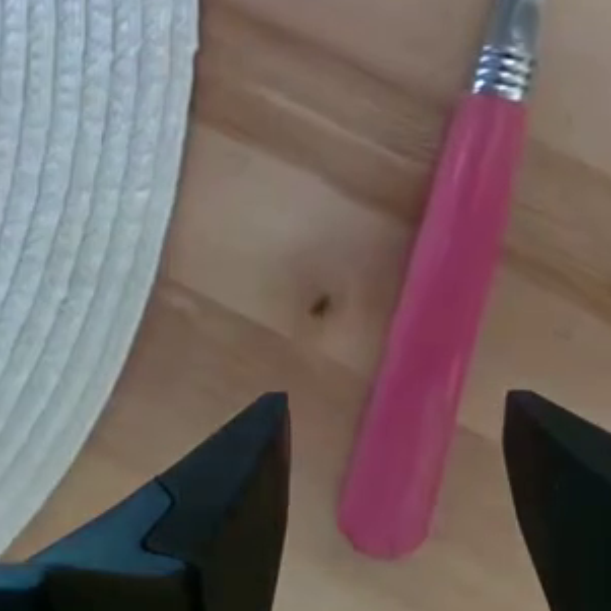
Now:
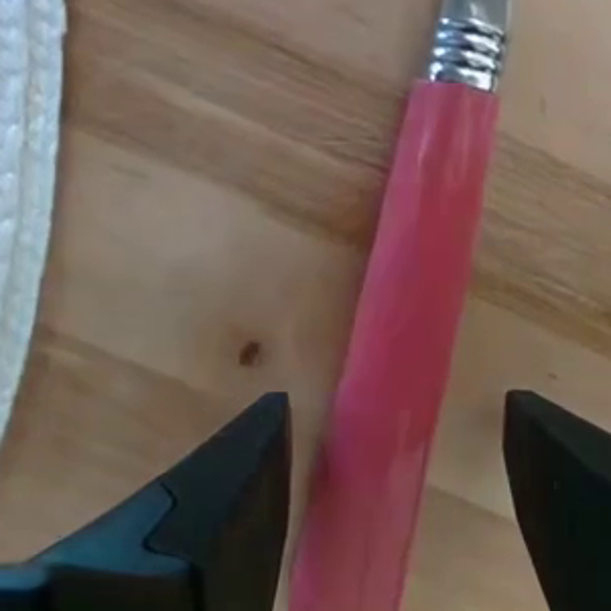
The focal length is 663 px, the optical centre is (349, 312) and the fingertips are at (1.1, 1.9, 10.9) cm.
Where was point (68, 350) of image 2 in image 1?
[181, 296]
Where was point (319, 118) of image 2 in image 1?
[387, 122]
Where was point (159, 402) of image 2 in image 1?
[247, 342]
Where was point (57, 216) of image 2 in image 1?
[181, 189]
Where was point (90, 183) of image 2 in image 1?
[208, 165]
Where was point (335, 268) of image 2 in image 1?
[394, 241]
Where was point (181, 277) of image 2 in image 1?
[273, 243]
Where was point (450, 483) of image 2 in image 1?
[480, 425]
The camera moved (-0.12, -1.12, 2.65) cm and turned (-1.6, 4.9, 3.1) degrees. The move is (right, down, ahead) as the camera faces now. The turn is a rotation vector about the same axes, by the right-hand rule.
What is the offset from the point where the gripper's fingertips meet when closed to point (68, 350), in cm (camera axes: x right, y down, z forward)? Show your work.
Same point in image 1: (181, 296)
Lens distortion: small
Corrected for the turn = (181, 296) rotated by (1.6, -4.9, -3.1) degrees = (118, 288)
Parallax in y = 288 - 350 = -62 px
Pixels from centre = 288 - 312 = -24 px
Depth = (focal length * move down - pixels from centre * move ahead) / parallax = (663 * (-1.12) - (-24) * 2.65) / (-62) = (-742.56 - (-63.6)) / (-62) = -678.96 / (-62) = 11.0 cm
Right of the camera = (x - centre x) * depth / focal length = (68 - 349) * 11.0 / 663 = -4.7 cm
Down from the camera = (y - centre y) * depth / focal length = (350 - 312) * 11.0 / 663 = 0.6 cm
Offset = (right, down, depth) - fingertips = (-4.7, 0.6, 11.0) - (1.1, 1.9, 10.9) = (-5.8, -1.3, 0.1) cm
Would the fingertips close on that exact spot? no
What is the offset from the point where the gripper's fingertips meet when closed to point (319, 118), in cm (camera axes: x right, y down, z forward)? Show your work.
Same point in image 1: (387, 122)
Lens distortion: small, but there's too little parallax to triangulate reliably
Depth by eye ≈ 10.0 cm
Right of the camera = (x - centre x) * depth / focal length = (319 - 349) * 10.0 / 663 = -0.5 cm
Down from the camera = (y - centre y) * depth / focal length = (118 - 312) * 10.0 / 663 = -2.9 cm
Offset = (right, down, depth) - fingertips = (-0.5, -2.9, 10.0) - (1.1, 1.9, 10.9) = (-1.6, -4.8, -0.9) cm
Would the fingertips close on that exact spot? no
